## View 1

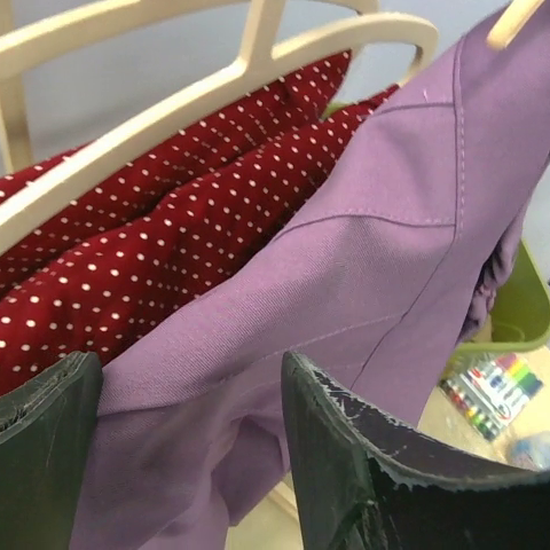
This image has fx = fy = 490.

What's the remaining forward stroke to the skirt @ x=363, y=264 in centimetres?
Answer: 2.7 cm.
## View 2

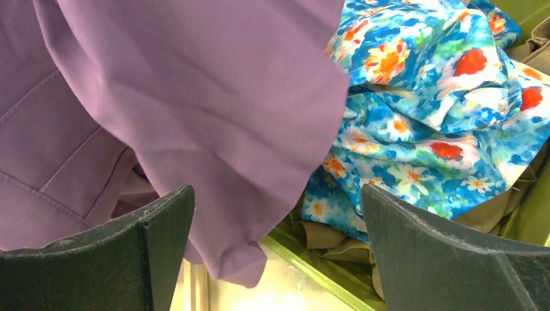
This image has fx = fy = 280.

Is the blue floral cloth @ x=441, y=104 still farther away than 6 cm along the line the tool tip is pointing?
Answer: Yes.
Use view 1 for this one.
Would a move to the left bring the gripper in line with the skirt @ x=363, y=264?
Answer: No.
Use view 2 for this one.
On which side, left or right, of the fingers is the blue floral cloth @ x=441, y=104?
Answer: Right.
